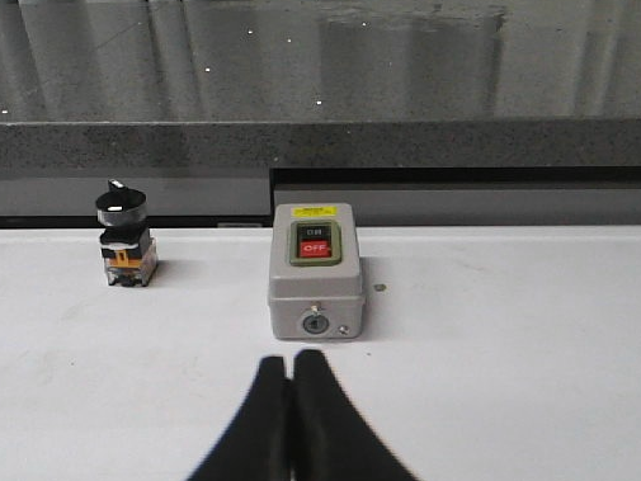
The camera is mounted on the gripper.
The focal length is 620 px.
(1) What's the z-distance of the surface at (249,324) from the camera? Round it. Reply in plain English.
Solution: Measured from the camera, the surface at (249,324) is 0.42 m away.
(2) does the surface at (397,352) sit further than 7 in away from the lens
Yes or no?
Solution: yes
